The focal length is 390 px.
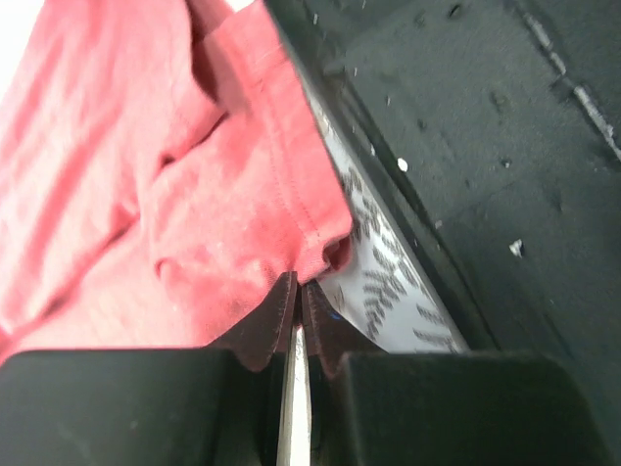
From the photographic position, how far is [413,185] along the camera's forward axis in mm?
148

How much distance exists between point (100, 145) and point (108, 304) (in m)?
0.083

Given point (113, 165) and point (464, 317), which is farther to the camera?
point (113, 165)

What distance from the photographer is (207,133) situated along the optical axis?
174 mm

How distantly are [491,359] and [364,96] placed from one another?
0.447ft

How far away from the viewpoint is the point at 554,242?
131 mm

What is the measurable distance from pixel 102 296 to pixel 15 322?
0.217 feet

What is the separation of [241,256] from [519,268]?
10.7 cm

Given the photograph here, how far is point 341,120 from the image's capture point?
15.7 cm

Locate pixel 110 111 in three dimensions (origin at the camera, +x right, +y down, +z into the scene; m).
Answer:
(-0.099, -0.060, 0.187)

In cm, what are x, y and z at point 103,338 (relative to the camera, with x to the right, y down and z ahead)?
(-11.2, 5.7, 20.4)

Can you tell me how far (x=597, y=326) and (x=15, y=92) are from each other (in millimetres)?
297

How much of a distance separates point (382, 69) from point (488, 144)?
4.9 cm

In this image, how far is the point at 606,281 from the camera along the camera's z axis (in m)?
0.127

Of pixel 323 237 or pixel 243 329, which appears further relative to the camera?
pixel 323 237

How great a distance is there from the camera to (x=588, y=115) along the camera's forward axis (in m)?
0.125

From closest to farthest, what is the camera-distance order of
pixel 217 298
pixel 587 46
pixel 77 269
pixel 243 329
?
pixel 243 329 < pixel 587 46 < pixel 217 298 < pixel 77 269

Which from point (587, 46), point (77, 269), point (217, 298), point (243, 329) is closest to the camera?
point (243, 329)

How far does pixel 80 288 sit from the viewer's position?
206 millimetres

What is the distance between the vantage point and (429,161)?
0.145m

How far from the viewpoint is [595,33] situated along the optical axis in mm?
123

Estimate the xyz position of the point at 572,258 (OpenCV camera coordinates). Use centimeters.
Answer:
(8.8, 0.9, 13.0)

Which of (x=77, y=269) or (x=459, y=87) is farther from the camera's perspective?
(x=77, y=269)
